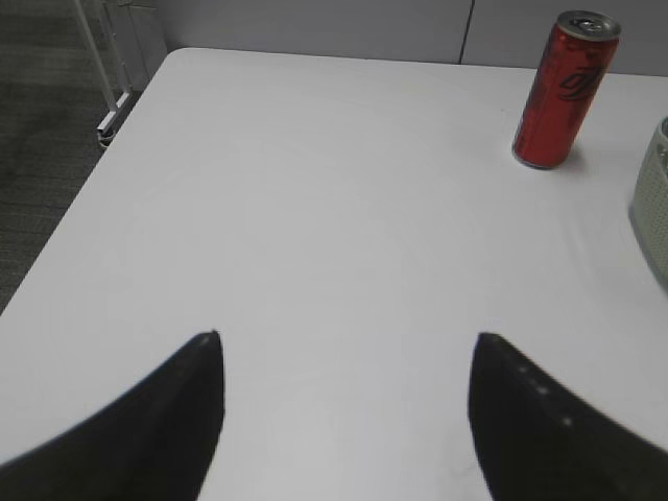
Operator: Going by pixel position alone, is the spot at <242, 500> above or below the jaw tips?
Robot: Below
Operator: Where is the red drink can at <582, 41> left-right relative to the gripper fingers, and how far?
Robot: Right: 20.1 cm
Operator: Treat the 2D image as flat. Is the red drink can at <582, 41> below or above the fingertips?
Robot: Above
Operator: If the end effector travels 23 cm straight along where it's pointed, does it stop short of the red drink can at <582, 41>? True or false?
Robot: True
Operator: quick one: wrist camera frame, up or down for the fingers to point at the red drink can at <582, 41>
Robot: Up
